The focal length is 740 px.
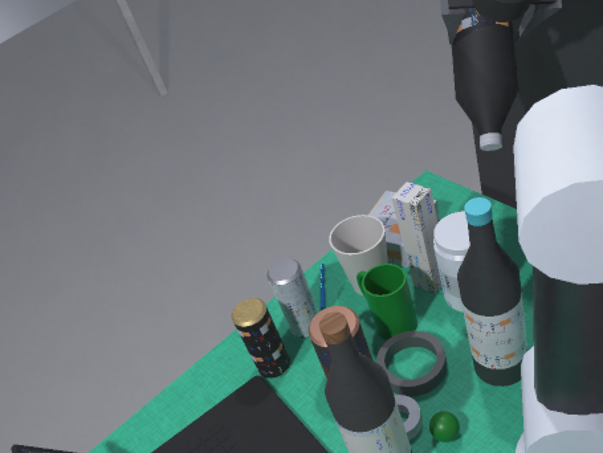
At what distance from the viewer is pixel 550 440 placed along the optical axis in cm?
74.6

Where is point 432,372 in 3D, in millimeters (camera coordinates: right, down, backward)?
(183, 205, -1027)

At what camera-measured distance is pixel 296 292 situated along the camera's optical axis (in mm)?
1099

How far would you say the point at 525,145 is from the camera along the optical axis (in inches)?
23.58

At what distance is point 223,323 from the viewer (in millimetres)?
2519

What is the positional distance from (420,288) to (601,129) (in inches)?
25.61

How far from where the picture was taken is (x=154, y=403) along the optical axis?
1.156 m

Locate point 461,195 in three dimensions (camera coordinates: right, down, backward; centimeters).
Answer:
(28.6, -5.5, -131.6)

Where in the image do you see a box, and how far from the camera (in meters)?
[418, 233], 1.083 meters

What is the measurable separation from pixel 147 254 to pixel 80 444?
836 millimetres

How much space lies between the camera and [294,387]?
43.46 inches

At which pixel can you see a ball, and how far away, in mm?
(444, 427), 946 mm

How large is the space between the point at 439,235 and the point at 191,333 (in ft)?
5.306

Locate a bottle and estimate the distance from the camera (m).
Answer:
(480, 50), 1.023 m

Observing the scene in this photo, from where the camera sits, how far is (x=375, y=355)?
1106mm

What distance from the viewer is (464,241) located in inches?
40.73

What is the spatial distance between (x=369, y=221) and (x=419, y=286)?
132 mm
